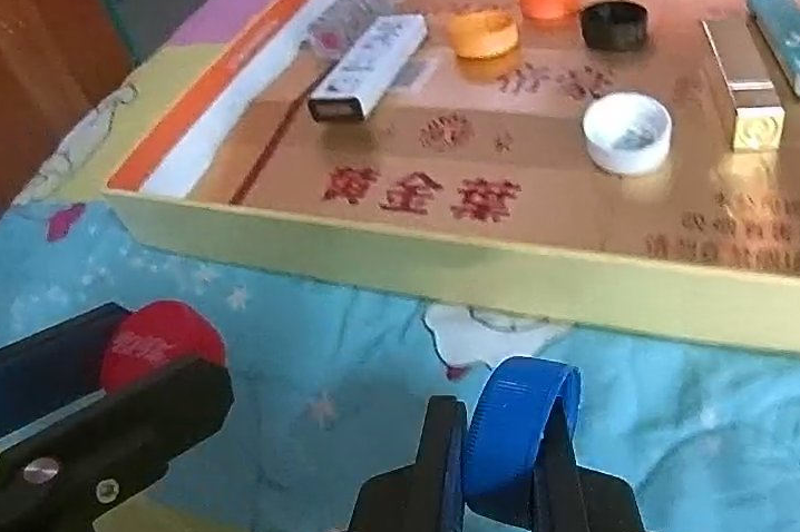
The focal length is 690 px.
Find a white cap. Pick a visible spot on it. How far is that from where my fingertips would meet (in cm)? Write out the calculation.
Where the fingertips would meet: at (507, 427), depth ~ 12.9 cm
White cap: at (627, 133), depth ~ 24.2 cm
Forward = object depth - fingertip depth = 24.2 - 12.9 = 11.3 cm
Right of the fingertips ~ 4.4 cm
Down from the fingertips ~ -7.4 cm
Distance = sqrt(forward**2 + right**2 + down**2) = sqrt(11.3**2 + 4.4**2 + (-7.4)**2) = 14.2 cm
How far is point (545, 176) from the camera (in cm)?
24.3
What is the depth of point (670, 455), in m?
0.166
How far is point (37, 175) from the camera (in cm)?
30.9
